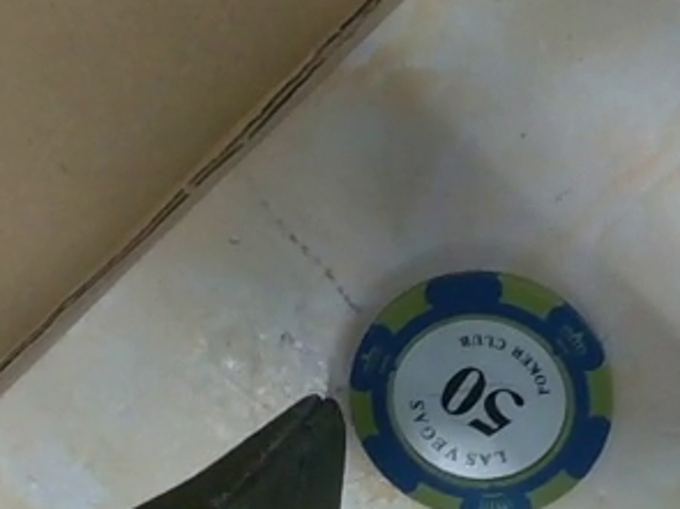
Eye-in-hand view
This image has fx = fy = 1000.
What's the distance from my viewpoint to point (x=127, y=84)? (Unit: metres) Leave out the unit.
0.148
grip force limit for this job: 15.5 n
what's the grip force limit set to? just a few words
15.5 n
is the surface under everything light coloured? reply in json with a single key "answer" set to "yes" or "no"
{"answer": "yes"}
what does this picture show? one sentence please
a blue and green poker chip lies on a pale, marbled surface, with a brown cardboard-like edge at the upper left and a dark pointed gripper finger at the bottom.
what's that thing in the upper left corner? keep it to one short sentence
it's a brown piece that looks like cardboard.
What's the 3D distance the blue poker chip at pixel (x=482, y=392) to point (x=605, y=93)? (Unit: metres) Leave out the unit.
0.048
Let me know the depth of the blue poker chip at pixel (x=482, y=392). (Unit: metres) Leave out the unit.
0.149
